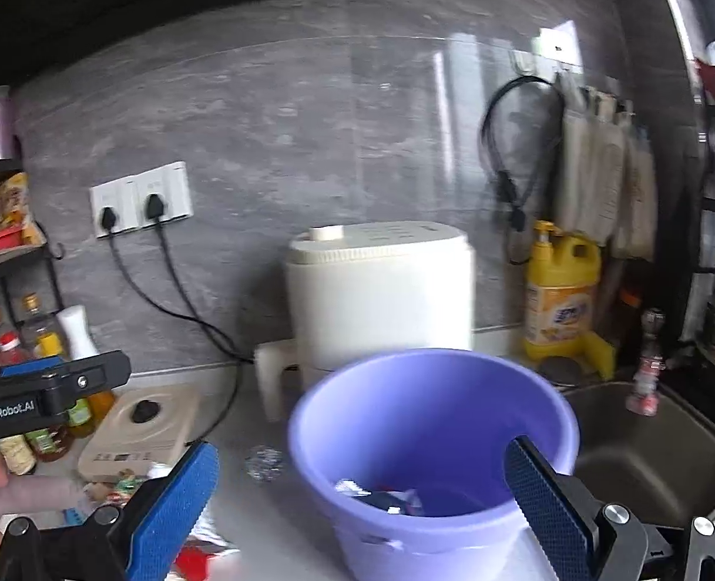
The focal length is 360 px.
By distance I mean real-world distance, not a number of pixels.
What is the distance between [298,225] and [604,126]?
0.538m

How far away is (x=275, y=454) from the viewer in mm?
374

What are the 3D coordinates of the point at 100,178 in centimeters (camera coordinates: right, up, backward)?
(-41.4, 19.7, -46.1)

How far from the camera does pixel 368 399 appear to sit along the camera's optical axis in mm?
308

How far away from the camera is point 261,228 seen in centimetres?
52.9

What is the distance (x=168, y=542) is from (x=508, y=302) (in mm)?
636

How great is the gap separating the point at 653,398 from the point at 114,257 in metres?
0.847

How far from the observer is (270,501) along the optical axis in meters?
0.345

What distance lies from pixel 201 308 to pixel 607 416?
2.358 feet

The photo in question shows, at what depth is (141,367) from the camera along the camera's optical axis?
0.557 metres

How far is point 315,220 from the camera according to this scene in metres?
0.536

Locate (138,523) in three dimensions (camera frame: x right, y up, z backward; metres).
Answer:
(-0.050, -0.050, -0.058)

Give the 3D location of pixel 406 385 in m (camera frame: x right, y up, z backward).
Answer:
(0.044, -0.086, -0.319)

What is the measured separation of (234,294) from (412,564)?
0.472 metres

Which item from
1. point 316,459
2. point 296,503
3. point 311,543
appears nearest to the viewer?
point 316,459

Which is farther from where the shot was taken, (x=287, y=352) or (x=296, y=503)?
(x=287, y=352)

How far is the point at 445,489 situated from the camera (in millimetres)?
328

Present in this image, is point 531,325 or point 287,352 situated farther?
point 531,325

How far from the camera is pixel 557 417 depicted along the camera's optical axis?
0.210 meters

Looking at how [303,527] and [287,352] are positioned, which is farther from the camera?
[287,352]

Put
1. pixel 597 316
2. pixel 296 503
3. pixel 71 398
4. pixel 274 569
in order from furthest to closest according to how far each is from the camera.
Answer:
pixel 597 316 → pixel 296 503 → pixel 274 569 → pixel 71 398

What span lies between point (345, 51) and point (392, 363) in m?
0.463

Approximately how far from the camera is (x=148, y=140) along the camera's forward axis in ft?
1.511
